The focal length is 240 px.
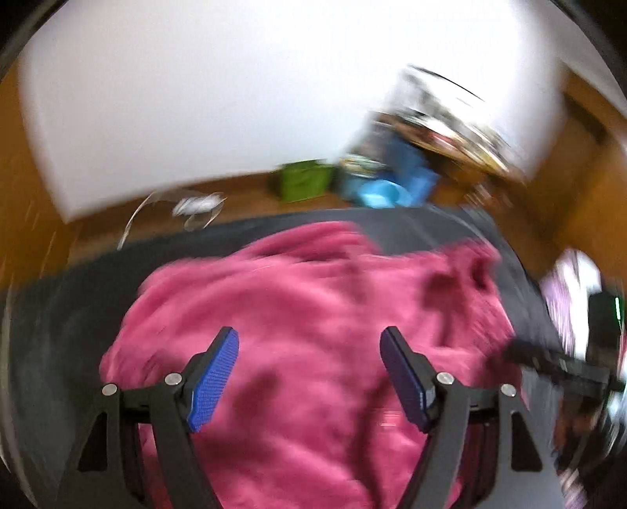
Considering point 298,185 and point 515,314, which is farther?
point 298,185

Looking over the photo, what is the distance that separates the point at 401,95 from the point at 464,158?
55.0cm

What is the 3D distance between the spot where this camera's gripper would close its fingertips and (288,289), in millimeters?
62

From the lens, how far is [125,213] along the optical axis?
1085 mm

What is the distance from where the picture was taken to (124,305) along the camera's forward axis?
0.22 meters

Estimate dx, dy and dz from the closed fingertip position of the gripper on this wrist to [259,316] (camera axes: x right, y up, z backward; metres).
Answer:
(-0.041, -0.005, -0.052)

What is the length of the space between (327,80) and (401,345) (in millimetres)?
1341

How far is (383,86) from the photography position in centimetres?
107.0

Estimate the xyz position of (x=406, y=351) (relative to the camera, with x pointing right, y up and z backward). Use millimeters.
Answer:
(37, -34, -86)

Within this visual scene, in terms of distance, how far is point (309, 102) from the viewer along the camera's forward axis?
1070 mm

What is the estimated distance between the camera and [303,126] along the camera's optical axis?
1179mm

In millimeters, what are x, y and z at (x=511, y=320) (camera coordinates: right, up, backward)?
(331, -91, -290)

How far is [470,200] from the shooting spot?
139.8 centimetres

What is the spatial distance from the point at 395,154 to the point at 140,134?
56.50 inches

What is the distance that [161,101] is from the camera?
0.75m

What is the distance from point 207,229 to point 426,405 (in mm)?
311

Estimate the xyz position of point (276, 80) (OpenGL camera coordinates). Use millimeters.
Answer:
(-173, 903, -910)

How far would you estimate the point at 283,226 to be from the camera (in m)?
0.32

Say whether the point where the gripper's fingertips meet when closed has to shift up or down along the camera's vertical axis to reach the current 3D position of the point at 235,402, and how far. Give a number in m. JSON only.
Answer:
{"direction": "down", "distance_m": 0.063}

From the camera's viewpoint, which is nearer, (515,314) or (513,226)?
(515,314)

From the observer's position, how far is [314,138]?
49.69 inches

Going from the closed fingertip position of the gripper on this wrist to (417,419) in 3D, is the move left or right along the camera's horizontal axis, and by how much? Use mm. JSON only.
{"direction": "right", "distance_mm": 34}

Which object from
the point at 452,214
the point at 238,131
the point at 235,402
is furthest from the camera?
the point at 238,131

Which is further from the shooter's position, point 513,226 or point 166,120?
point 513,226

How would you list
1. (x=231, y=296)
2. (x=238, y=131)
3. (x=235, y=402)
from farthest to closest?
(x=238, y=131) > (x=231, y=296) > (x=235, y=402)

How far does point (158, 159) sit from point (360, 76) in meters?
1.17

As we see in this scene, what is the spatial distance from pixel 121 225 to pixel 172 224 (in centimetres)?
34.9
